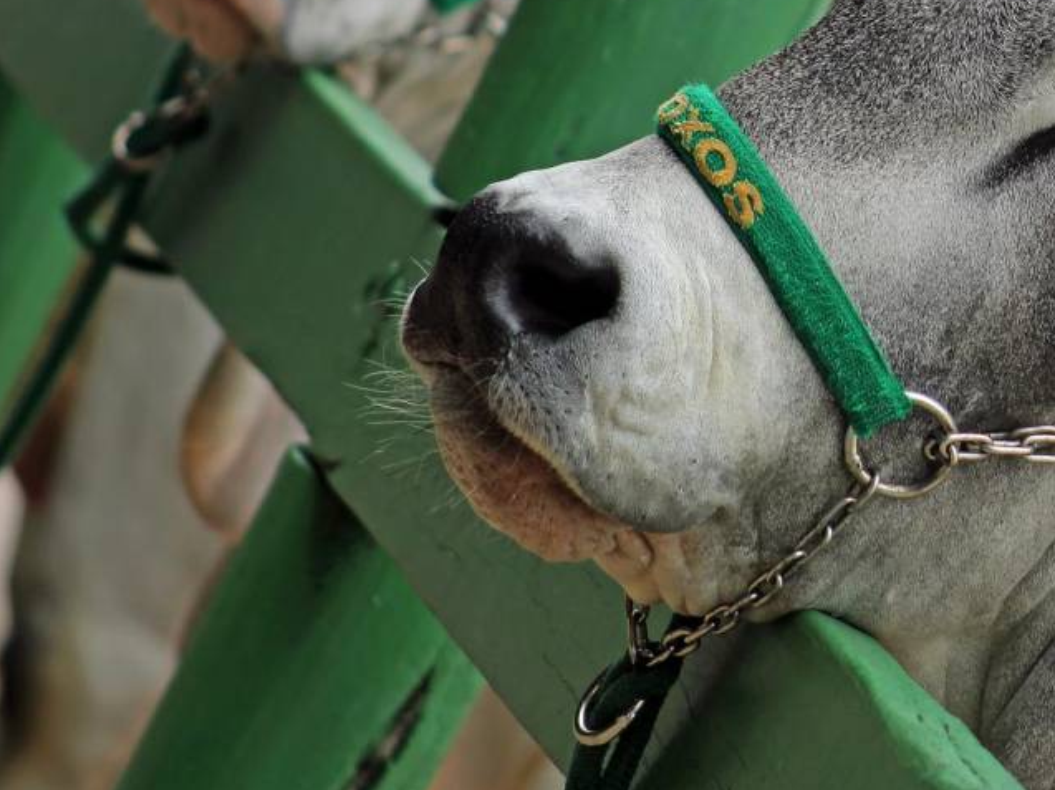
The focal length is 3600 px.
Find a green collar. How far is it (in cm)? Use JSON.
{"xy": [785, 257], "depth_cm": 165.4}
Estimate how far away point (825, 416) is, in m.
1.673
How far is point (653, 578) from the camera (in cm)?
170.1
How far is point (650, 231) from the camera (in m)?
1.626
